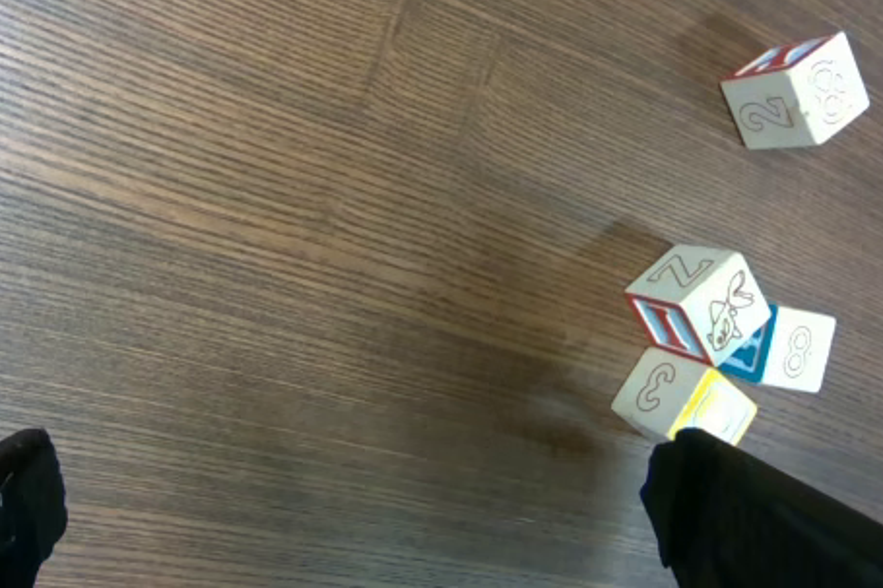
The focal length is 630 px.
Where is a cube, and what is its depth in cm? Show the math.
Location: (695, 297)
Endpoints: (653, 343), (745, 262)
Apparent size = √((745 - 653)² + (343 - 262)²) = 123 px
Physical size ≈ 4.2 cm
Distance = focal length × physical size / apparent size = 630 × 4.2 / 123 = 21.5 cm
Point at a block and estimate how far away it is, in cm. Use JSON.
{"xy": [794, 94], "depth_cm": 21.7}
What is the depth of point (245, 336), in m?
0.196
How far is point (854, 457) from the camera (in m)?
0.284
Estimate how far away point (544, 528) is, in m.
0.236
